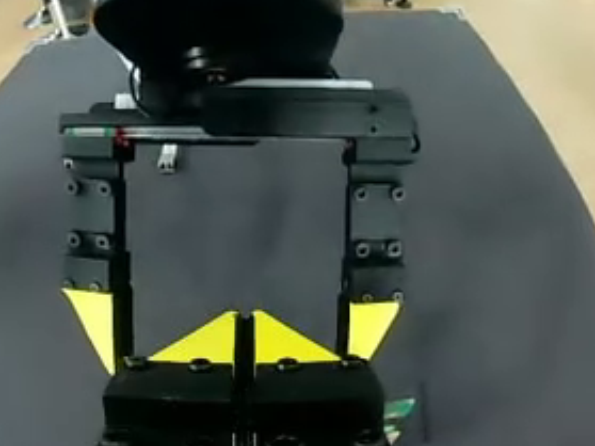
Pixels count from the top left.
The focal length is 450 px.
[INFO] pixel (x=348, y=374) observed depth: 8.7 cm
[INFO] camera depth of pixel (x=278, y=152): 40.4 cm
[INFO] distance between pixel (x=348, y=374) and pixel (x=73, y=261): 12.2 cm
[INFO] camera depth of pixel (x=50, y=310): 30.5 cm
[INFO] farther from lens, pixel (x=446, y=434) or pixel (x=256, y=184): pixel (x=256, y=184)
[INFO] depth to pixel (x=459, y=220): 34.4 cm
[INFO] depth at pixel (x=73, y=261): 16.1 cm
